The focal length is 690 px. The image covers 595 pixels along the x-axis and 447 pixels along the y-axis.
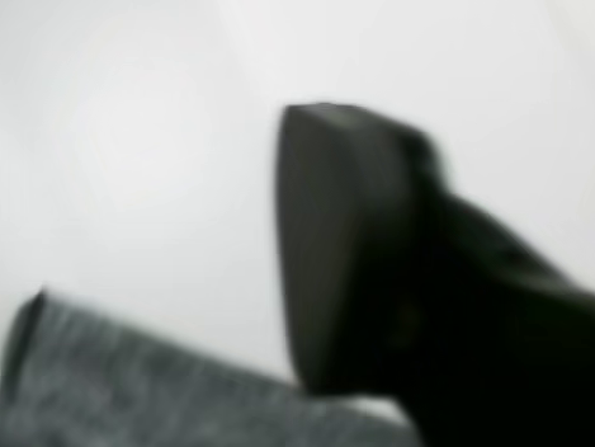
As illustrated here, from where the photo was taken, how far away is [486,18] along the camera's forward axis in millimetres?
375

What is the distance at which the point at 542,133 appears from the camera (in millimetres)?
378

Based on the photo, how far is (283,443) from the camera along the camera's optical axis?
0.24 meters

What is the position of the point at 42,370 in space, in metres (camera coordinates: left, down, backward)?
(0.075, 0.044, -0.194)

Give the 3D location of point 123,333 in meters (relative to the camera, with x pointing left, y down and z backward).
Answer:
(0.055, 0.035, -0.213)

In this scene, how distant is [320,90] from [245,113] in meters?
0.04

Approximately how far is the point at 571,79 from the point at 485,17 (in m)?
0.07

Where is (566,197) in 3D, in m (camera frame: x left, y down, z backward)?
(-0.126, -0.014, -0.375)

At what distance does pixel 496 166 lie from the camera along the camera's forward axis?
1.143ft

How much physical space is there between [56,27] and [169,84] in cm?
4.6

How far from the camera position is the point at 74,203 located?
0.21 m

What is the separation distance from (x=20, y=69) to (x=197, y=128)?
0.221ft

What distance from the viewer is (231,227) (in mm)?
249

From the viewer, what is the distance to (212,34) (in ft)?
0.86

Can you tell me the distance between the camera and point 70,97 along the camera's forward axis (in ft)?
0.72

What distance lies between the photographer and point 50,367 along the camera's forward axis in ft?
0.64
